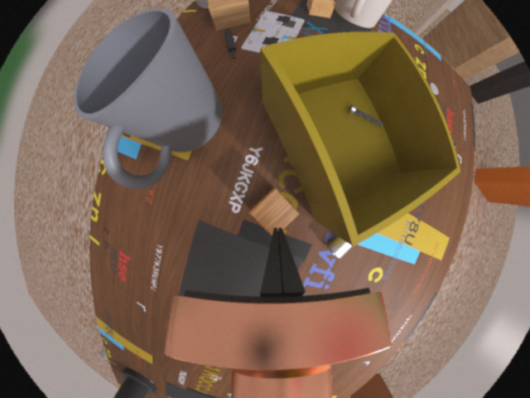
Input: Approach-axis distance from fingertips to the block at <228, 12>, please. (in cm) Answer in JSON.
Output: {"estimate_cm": 17.6}
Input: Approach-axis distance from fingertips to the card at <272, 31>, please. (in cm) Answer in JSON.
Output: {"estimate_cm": 18.6}
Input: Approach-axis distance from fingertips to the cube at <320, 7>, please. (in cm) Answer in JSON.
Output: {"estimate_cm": 20.6}
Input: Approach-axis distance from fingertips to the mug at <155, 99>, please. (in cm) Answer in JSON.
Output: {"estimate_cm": 1.8}
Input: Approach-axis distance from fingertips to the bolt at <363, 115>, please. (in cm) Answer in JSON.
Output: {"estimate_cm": 9.9}
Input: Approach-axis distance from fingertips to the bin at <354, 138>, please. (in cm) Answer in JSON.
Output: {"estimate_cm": 8.8}
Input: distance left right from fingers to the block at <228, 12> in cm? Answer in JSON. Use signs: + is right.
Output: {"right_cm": -5.1}
